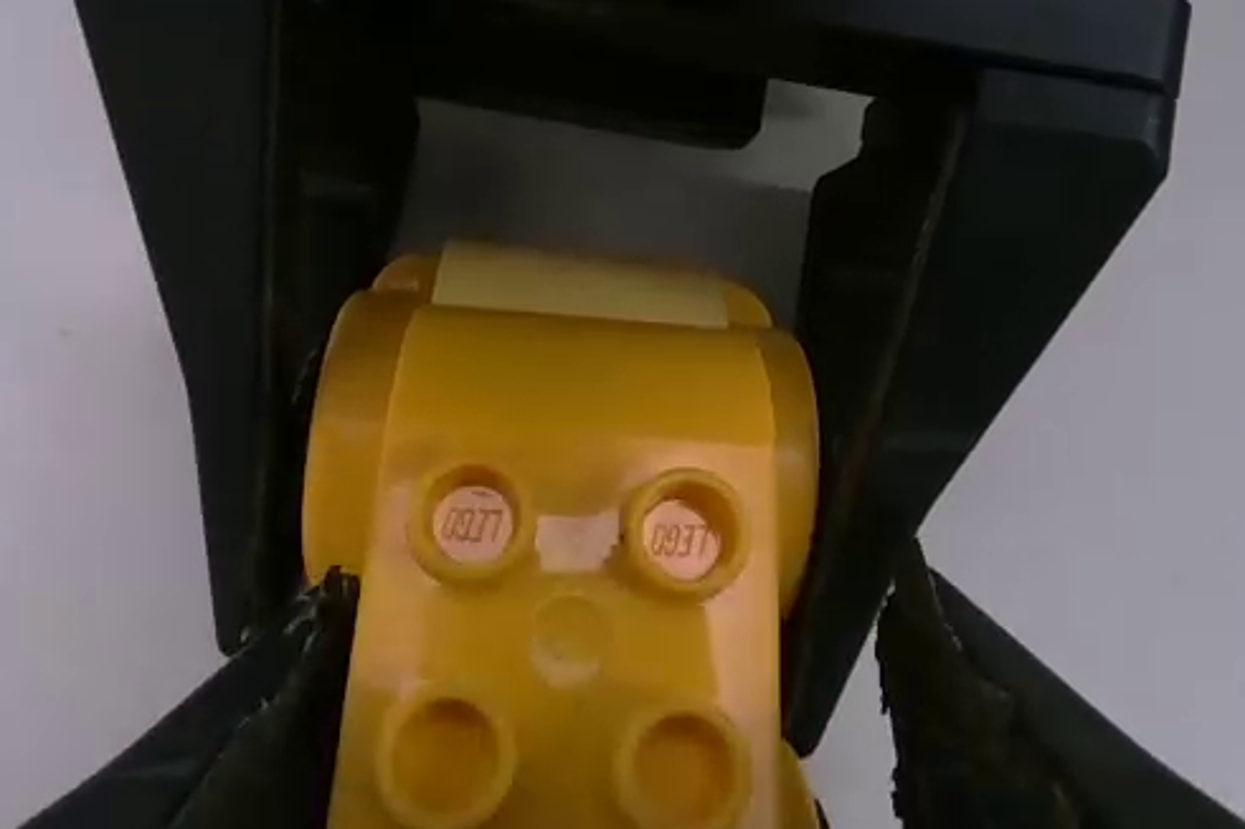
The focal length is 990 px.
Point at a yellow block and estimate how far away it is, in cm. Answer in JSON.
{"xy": [571, 493], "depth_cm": 8.4}
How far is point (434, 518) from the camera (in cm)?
8.5
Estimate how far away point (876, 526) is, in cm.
9.8
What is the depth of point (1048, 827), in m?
0.061
